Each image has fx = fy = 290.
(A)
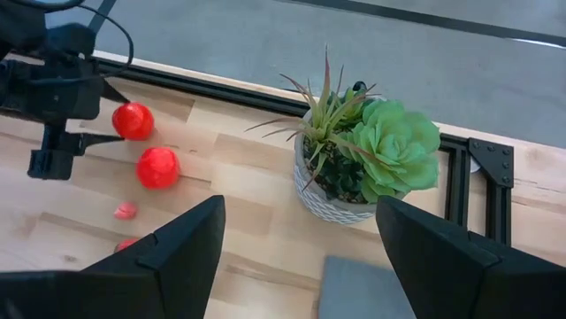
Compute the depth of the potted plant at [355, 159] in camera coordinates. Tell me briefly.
The distance between the lens and the potted plant at [355, 159] is 0.256 m.

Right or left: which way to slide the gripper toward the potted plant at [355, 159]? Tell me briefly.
Horizontally, the potted plant at [355, 159] is offset from the gripper to the right.

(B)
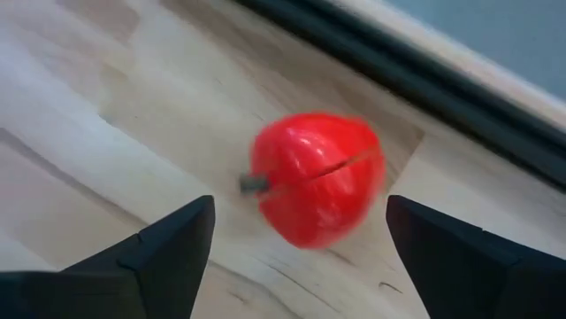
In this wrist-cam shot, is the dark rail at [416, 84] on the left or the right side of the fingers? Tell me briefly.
The lateral correction needed for the dark rail at [416, 84] is to the right.

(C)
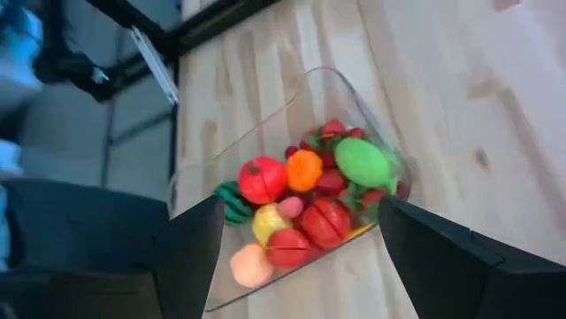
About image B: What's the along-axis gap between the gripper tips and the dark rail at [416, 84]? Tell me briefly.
The approach depth from the fingertips to the dark rail at [416, 84] is about 0.058 m.

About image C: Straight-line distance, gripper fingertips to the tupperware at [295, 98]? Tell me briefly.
The straight-line distance between the gripper tips and the tupperware at [295, 98] is 0.343 m.

